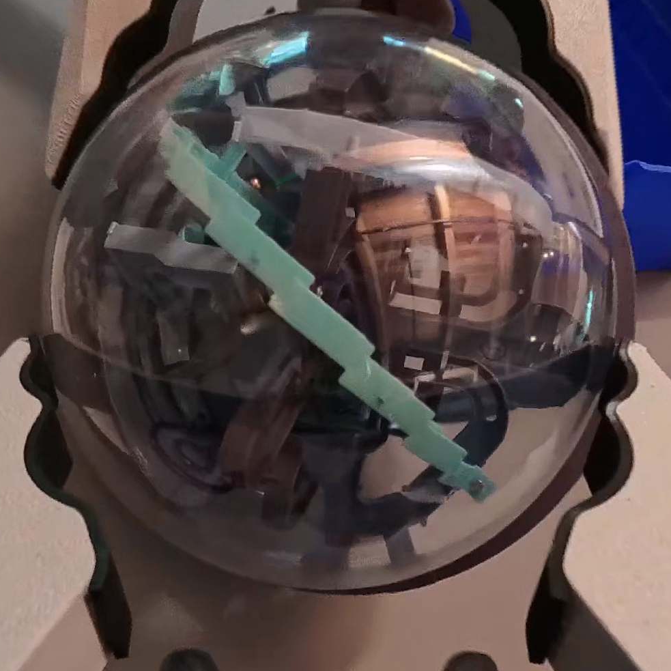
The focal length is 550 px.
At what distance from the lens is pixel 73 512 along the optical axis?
0.247ft

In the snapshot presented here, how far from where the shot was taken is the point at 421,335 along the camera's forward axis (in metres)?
0.112

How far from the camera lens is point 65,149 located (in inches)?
5.65

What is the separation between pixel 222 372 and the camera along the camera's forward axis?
11.2cm

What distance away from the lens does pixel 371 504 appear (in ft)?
0.380

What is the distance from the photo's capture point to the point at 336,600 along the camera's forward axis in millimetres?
205

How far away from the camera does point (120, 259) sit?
117 mm

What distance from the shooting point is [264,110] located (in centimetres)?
11.9

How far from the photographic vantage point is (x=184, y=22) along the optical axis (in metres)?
0.180

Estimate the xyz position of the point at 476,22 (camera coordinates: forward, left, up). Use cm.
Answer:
(18.9, -4.6, 10.3)
